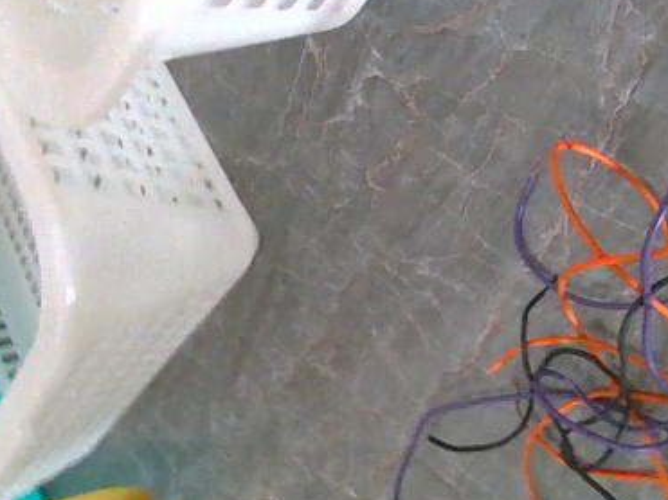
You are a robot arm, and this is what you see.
the white basket wall at pixel [108, 283] distance to camera: 202 millimeters.
distance to the spot at [114, 463] minus distance to the spot at [404, 171]: 147 millimeters.
lens-to-spot at [204, 184] distance: 276 millimeters.
the spot at [454, 283] camera distance: 231 millimeters.
depth reading for the spot at [184, 218]: 250 millimeters.
the spot at [420, 53] depth: 233 millimeters.
